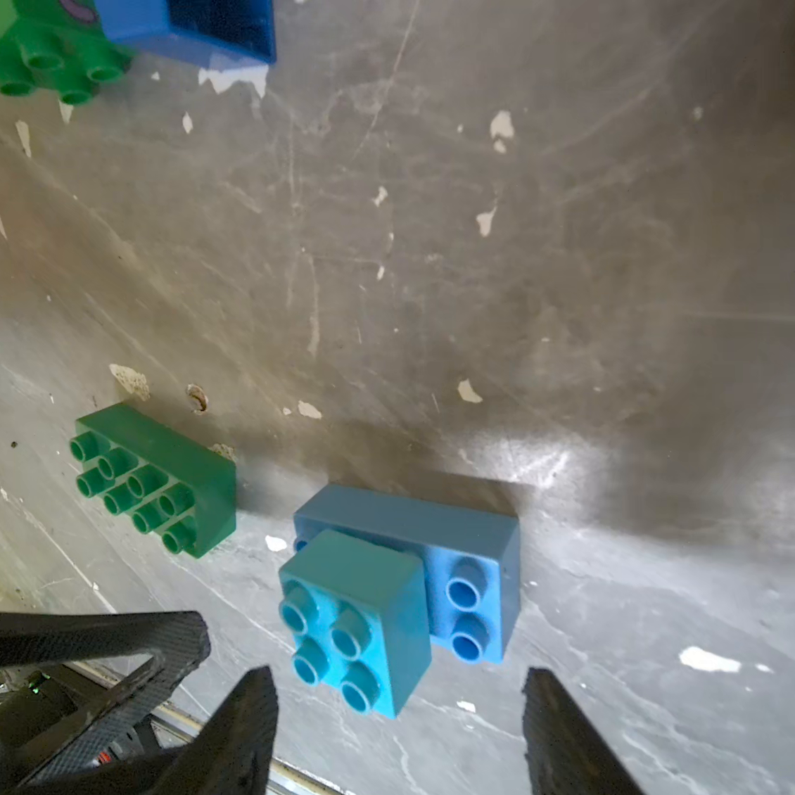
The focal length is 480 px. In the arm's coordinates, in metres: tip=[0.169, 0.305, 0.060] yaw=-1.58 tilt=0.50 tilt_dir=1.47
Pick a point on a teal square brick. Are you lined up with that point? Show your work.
Teal square brick: pixel (353, 587)
Spot straight below the gripper: (451, 592)
Gap right in the picture ≈ -0.018 m
Gap up in the picture ≈ 0.007 m
Picture right, in the arm's axes = (cos(yaw), sin(yaw)) = (cos(-1.58), sin(-1.58)) = (-0.009, -1.000)
Picture up, in the arm's axes = (-sin(yaw), cos(yaw)) = (1.000, -0.009)
Move = gap right × picture right + gap up × picture up = -0.018 × (-0.009, -1.000) + 0.007 × (1.000, -0.009) = (0.007, 0.018) m
Goal = tip + move = (0.169, 0.305) + (0.007, 0.018) = (0.176, 0.323) m
Length of the move = √(0.007² + 0.018²) = 0.019 m
Lined up (within 0.02 m)? 0.019 < 0.02, so yes
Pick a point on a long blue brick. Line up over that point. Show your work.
Long blue brick: pixel (466, 543)
Spot straight below the gripper: (451, 592)
Gap right in the picture ≈ 0.001 m
Gap up in the picture ≈ 0.010 m
Picture right, in the arm's axes = (cos(yaw), sin(yaw)) = (cos(-1.58), sin(-1.58)) = (-0.009, -1.000)
Picture up, in the arm's axes = (-sin(yaw), cos(yaw)) = (1.000, -0.009)
Move = gap right × picture right + gap up × picture up = 0.001 × (-0.009, -1.000) + 0.010 × (1.000, -0.009) = (0.010, -0.001) m
Goal = tip + move = (0.169, 0.305) + (0.010, -0.001) = (0.179, 0.304) m
Length of the move = √(0.010² + (-0.001)²) = 0.010 m
Lined up before moving (within 0.02 m)? 0.010 < 0.02, so yes
